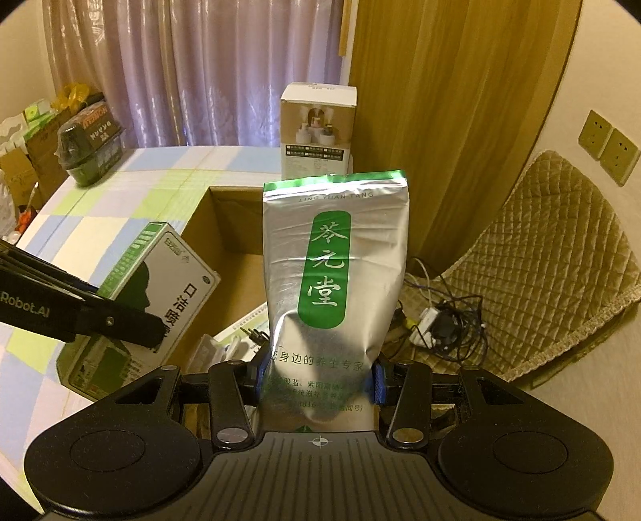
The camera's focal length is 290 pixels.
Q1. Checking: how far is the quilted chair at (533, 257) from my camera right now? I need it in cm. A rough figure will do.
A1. The depth is 52 centimetres.

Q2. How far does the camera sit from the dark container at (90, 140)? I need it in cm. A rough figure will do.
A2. Roughly 49 centimetres.

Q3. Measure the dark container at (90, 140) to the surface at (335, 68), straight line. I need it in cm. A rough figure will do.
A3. Estimated: 109 centimetres.

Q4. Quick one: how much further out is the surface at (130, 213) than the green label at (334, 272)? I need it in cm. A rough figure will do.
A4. About 40 centimetres.

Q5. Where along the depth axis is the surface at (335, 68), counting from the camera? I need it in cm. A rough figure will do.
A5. Estimated at 113 centimetres.

